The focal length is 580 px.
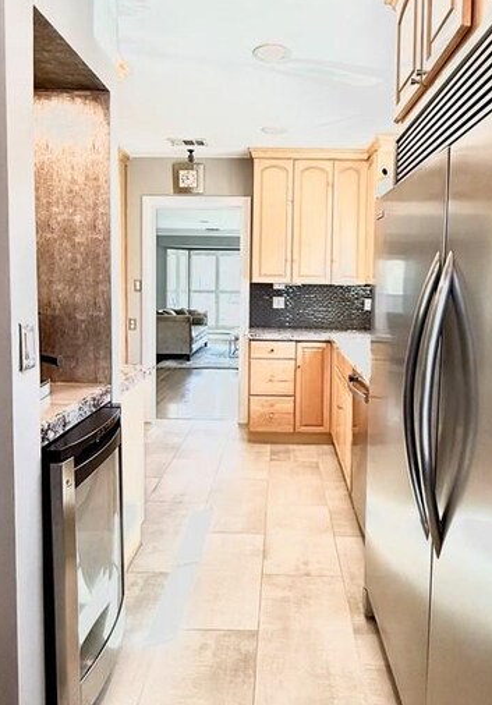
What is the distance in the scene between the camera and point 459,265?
1249 millimetres

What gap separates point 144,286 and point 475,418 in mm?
4813

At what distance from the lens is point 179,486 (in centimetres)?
401

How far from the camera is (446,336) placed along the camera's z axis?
4.26 ft

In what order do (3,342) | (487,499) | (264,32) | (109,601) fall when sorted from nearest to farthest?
(487,499) < (3,342) < (109,601) < (264,32)

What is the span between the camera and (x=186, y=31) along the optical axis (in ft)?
8.80

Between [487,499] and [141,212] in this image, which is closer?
[487,499]

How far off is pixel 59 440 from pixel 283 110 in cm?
313

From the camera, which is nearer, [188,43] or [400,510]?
[400,510]

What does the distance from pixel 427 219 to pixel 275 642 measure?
171cm

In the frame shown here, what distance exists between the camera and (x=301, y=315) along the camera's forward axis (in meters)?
5.67

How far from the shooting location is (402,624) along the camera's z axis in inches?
70.3

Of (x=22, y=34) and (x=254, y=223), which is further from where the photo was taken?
(x=254, y=223)

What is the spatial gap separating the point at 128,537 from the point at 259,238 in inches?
126

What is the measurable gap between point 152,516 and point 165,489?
1.43 feet

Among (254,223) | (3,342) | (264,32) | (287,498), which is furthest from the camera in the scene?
(254,223)

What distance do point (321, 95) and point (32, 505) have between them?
10.2ft

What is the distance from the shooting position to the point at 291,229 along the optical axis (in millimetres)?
5288

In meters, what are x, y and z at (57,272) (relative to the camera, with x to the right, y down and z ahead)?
(-0.72, -0.31, 2.18)

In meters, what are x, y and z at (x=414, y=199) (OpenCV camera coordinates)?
(0.49, -0.45, 1.65)

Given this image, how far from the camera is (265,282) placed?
5.44 meters

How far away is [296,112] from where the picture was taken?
401cm

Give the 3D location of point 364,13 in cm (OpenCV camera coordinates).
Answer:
(52, -150, 245)
